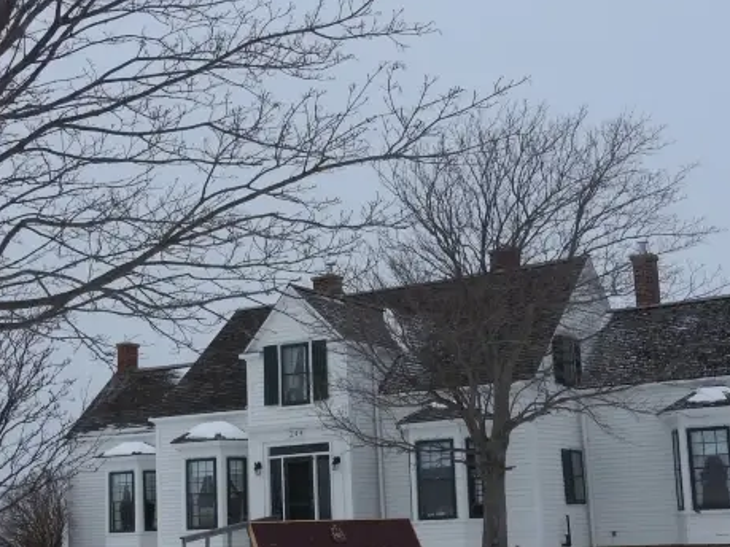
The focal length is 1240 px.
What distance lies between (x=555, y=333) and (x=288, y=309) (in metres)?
6.40

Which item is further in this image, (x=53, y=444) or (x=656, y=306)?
(x=656, y=306)

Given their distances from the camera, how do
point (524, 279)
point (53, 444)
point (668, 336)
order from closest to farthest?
1. point (53, 444)
2. point (524, 279)
3. point (668, 336)

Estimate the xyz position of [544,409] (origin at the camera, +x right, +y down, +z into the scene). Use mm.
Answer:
(3584, 2720, 25027)

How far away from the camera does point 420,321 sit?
25.2 m

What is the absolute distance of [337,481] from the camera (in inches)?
1149

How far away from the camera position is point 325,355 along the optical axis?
97.7ft

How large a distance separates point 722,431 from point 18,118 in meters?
20.9

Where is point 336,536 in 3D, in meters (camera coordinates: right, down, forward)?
(-0.17, 1.61, 7.57)

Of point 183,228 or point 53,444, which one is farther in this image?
point 53,444

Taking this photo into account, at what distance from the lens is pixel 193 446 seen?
31.8m

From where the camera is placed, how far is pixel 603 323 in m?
32.4

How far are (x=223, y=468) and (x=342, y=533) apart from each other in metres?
24.1

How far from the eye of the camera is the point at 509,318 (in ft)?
81.6

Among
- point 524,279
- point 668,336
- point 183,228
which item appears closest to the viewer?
point 183,228

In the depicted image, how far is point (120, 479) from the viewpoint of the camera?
114ft

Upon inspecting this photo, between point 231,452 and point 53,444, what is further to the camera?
point 231,452

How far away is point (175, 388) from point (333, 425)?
310 inches

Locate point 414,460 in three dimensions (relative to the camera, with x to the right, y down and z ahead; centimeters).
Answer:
(115, 438, 2918)

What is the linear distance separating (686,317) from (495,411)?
7879 mm

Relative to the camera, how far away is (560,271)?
2517cm

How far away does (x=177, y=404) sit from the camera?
111 feet

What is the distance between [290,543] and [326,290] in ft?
74.8
